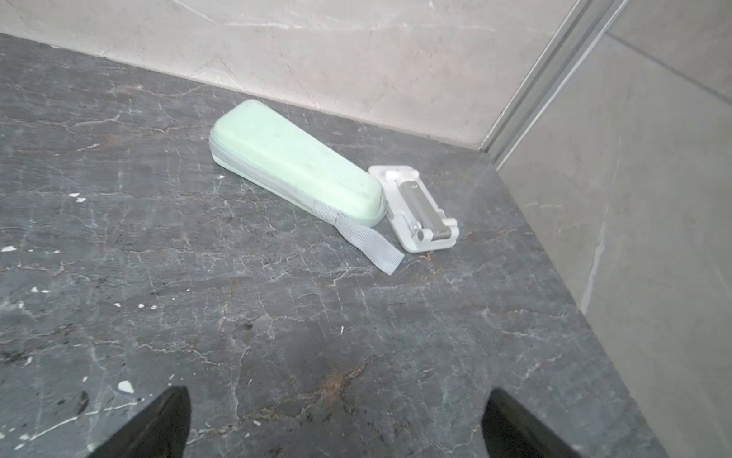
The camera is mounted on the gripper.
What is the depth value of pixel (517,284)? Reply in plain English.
Pixel (517,284) lies at roughly 12.6 in from the camera.

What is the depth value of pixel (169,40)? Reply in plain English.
Pixel (169,40) lies at roughly 14.1 in from the camera.

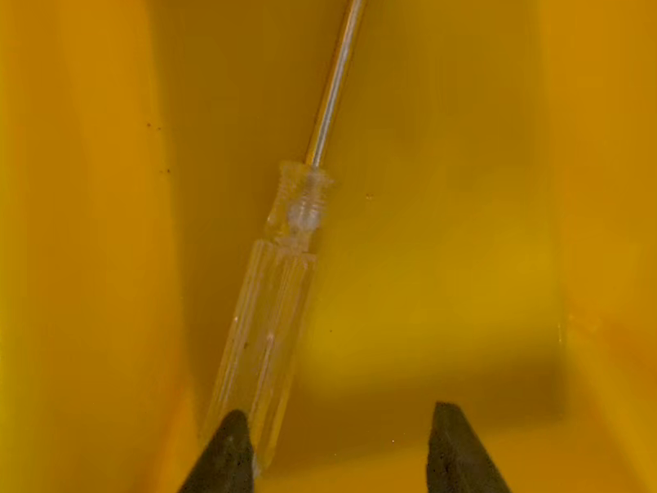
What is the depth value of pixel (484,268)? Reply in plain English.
Pixel (484,268) lies at roughly 5.5 in from the camera.

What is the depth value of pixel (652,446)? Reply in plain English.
Pixel (652,446) lies at roughly 4.7 in from the camera.

